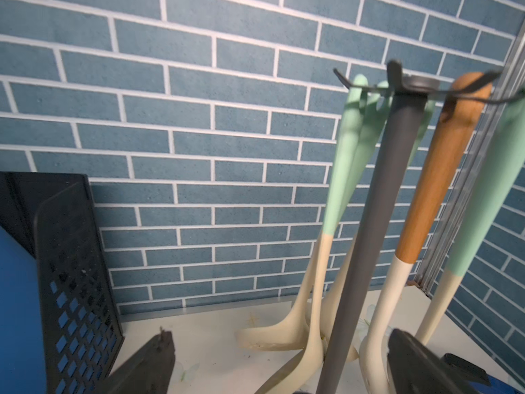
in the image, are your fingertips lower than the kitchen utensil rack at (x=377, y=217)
yes
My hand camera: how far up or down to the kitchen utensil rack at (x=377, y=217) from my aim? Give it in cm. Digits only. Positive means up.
1.3
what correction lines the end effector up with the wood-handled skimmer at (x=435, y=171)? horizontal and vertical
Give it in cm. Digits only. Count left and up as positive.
[-10.1, 4.0]
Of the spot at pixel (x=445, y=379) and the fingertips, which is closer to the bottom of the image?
the spot at pixel (x=445, y=379)
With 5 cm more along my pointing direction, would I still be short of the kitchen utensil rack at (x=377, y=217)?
yes
